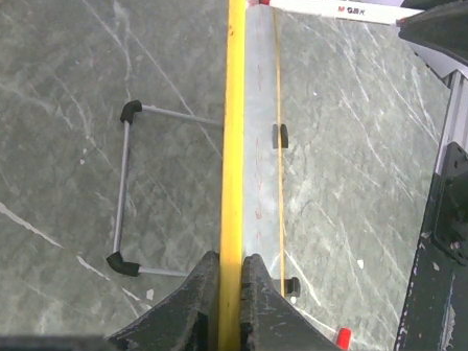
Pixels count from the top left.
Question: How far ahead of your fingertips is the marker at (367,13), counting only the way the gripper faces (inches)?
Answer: 6.3 inches

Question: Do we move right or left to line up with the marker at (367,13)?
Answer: Right

